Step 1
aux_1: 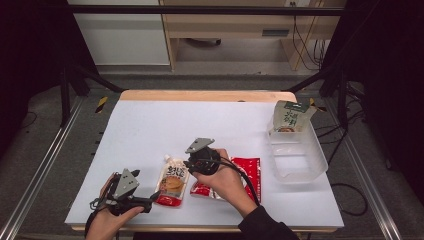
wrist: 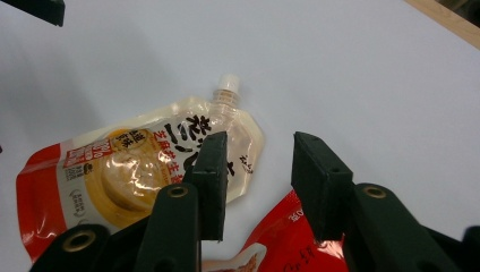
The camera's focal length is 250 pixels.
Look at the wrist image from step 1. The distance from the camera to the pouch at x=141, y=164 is 16.5 cm.
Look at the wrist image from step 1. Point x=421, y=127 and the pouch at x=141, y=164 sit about 24.0 cm from each other.
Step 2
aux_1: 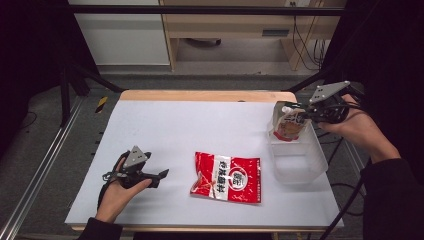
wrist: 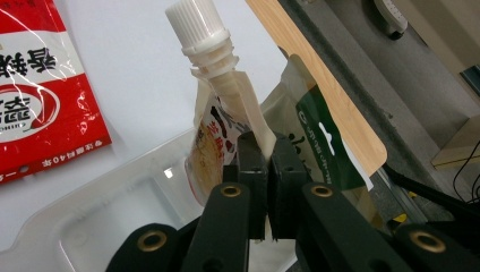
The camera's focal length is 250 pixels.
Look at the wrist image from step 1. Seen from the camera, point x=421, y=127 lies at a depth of 22.1 cm.
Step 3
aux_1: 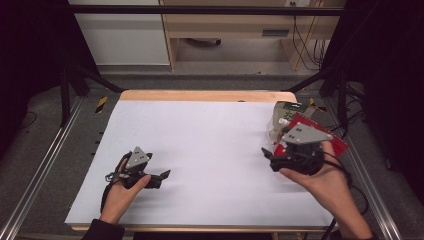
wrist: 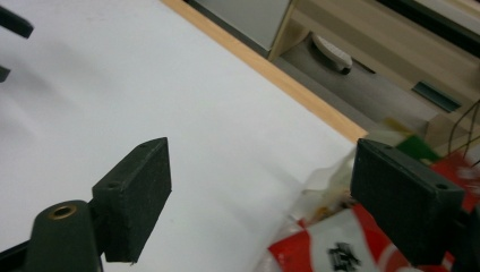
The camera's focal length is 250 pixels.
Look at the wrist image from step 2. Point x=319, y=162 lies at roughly 19.6 cm from the camera.
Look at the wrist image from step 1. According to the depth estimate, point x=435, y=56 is 27.2 cm from the camera.
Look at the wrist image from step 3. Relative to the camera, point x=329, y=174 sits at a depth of 37.7 cm.
